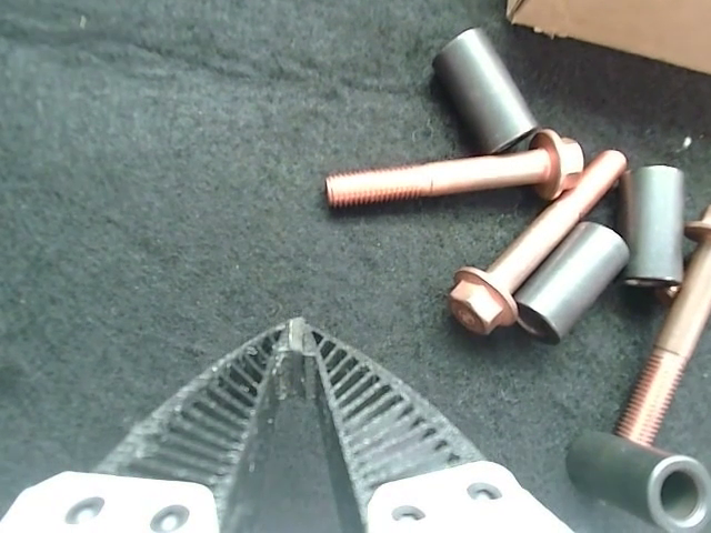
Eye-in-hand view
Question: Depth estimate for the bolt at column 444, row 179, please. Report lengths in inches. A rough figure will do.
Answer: 6 in

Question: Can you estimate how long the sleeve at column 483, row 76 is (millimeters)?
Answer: 36 mm

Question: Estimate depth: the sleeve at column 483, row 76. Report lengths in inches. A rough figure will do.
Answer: 6 in

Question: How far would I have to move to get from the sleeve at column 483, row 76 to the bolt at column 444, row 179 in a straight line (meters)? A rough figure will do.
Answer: 0.03 m

